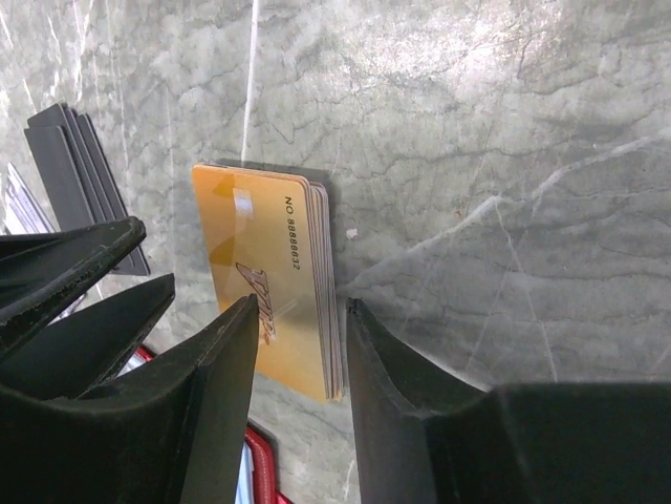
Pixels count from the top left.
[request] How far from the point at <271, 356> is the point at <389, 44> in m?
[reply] 0.121
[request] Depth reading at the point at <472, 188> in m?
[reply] 0.113
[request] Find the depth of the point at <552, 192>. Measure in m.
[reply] 0.102
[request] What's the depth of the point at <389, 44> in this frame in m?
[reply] 0.111
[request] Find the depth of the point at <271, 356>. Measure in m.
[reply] 0.180
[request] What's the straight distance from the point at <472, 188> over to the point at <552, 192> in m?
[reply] 0.018
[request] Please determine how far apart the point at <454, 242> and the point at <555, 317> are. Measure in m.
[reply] 0.030
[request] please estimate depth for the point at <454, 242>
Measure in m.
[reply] 0.121
